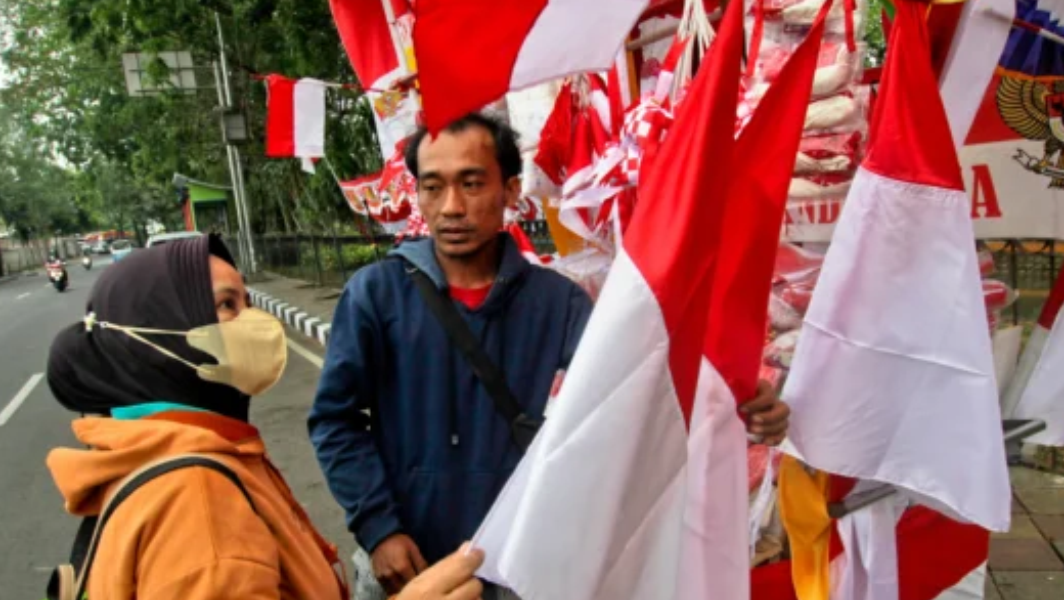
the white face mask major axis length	23.6 cm
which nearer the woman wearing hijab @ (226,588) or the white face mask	the woman wearing hijab
